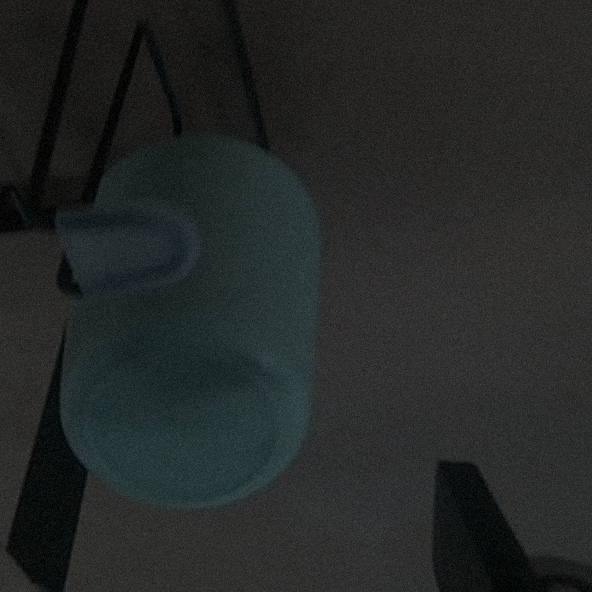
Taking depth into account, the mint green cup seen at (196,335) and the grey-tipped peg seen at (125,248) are 4.8cm apart.
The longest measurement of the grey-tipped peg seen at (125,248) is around 2.6cm.
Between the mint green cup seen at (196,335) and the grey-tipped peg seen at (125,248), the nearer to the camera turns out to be the grey-tipped peg.
